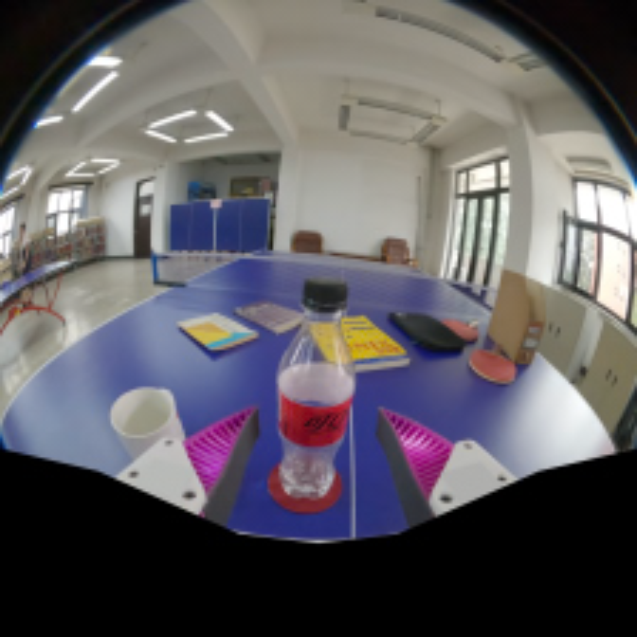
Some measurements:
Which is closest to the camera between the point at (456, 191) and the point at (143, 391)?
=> The point at (143, 391)
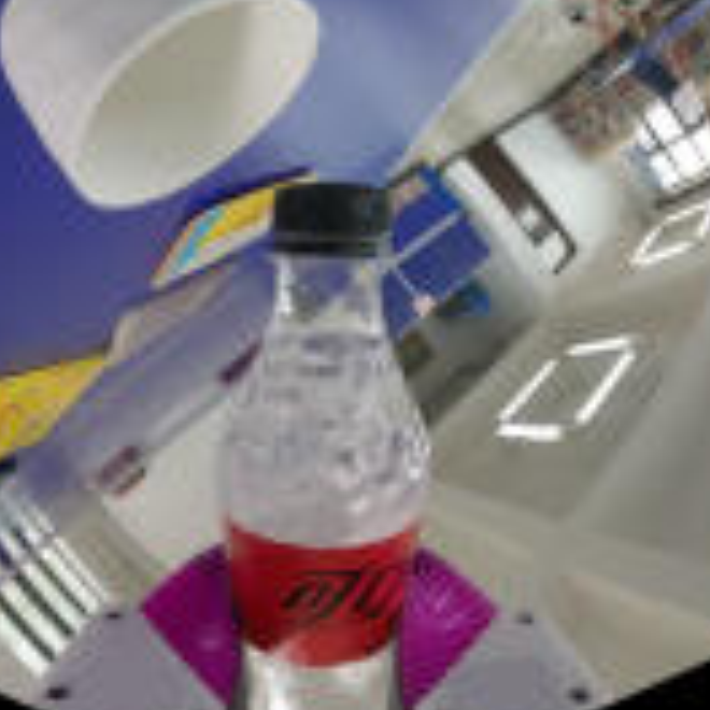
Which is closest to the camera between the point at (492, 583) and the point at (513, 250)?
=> The point at (492, 583)
